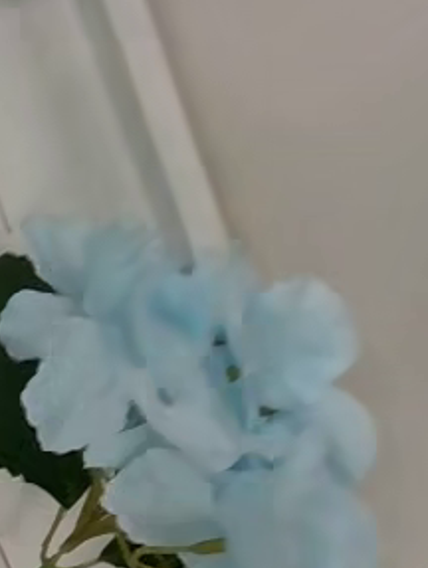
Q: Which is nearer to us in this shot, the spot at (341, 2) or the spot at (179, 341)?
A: the spot at (179, 341)
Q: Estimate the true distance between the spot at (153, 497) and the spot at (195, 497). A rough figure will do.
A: about 0.01 m
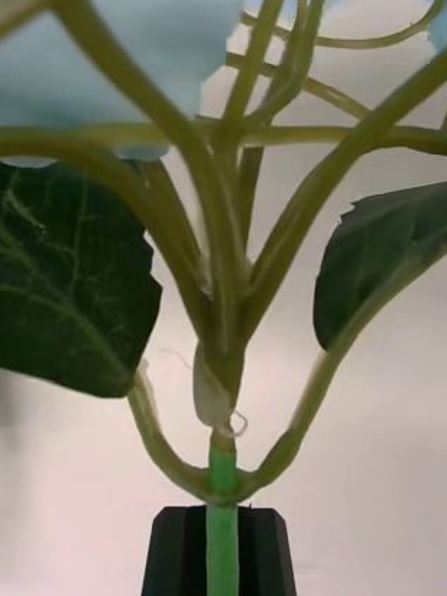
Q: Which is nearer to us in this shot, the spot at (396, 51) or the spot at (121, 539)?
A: the spot at (396, 51)
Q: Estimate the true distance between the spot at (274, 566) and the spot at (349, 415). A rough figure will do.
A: about 0.17 m
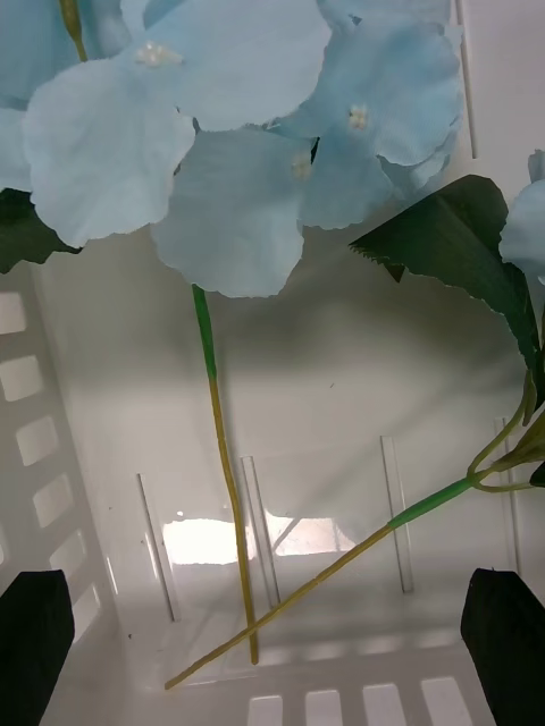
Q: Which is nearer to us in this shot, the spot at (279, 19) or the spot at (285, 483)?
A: the spot at (279, 19)
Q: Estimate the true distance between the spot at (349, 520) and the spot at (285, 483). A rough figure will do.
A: about 0.03 m
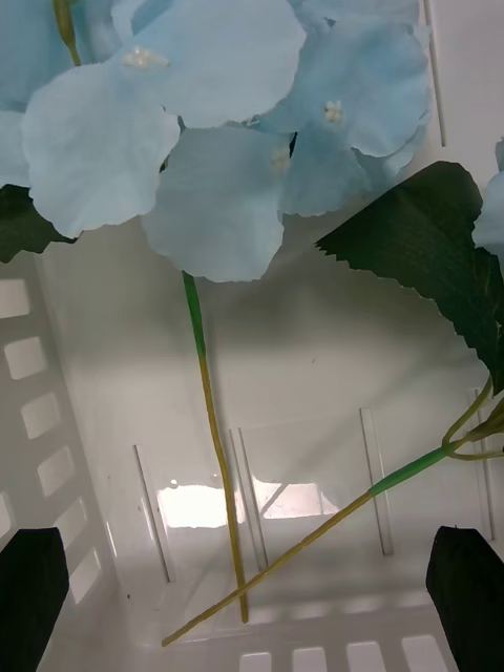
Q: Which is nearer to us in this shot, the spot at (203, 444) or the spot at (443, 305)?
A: the spot at (443, 305)
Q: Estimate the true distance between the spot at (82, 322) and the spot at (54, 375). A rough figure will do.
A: about 0.03 m
